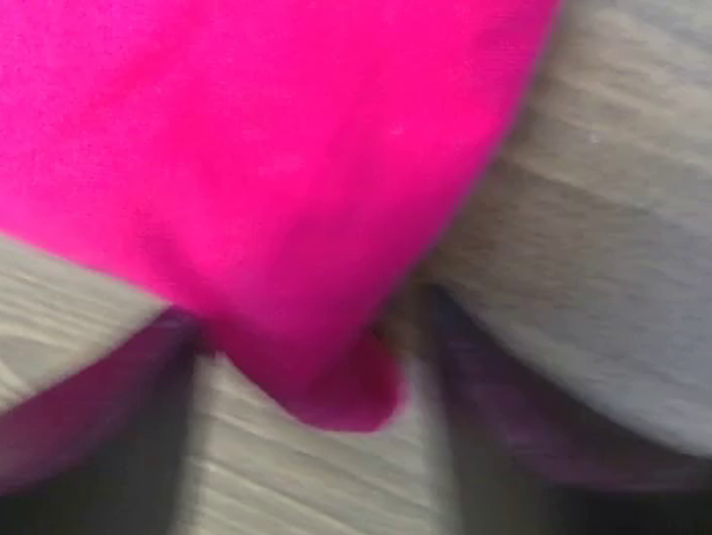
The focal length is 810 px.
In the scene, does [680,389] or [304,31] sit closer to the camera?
[304,31]

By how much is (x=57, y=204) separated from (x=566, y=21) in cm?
9.7

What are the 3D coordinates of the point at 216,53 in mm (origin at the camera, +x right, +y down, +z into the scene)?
(-23, -36, 132)

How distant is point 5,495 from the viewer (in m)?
0.063

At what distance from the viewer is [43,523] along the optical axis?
7.1 centimetres

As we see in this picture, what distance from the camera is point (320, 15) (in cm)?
12.5

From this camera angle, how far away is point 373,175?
13.4 centimetres

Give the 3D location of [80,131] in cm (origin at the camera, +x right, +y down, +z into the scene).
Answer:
(-4.9, -2.4, 14.2)

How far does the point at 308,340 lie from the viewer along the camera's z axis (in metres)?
0.150

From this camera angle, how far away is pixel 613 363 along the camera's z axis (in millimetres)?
153

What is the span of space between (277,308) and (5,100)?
6.2cm

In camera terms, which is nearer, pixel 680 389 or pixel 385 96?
pixel 385 96

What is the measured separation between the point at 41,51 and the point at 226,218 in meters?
0.044

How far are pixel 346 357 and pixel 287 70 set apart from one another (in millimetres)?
56

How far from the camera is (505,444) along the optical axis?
0.081 metres

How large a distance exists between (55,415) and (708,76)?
10.7 centimetres

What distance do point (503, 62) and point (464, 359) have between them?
4.7cm

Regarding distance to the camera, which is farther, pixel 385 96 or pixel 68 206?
pixel 68 206

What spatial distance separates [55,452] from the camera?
0.077 metres

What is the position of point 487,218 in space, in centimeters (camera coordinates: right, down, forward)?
(2.4, -0.9, 14.5)

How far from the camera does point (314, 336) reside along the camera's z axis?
0.149 meters
